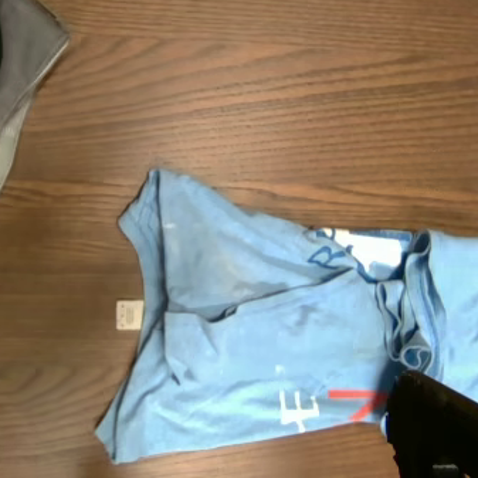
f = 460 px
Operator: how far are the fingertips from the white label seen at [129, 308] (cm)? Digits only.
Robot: 31.4
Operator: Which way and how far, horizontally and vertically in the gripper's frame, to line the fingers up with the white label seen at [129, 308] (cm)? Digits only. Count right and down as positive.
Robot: (-3.8, +17.3)
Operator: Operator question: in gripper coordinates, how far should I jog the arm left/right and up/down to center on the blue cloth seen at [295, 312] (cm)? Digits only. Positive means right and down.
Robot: (+10.4, +16.8)
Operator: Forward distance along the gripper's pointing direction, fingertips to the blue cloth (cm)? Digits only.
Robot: 24.8
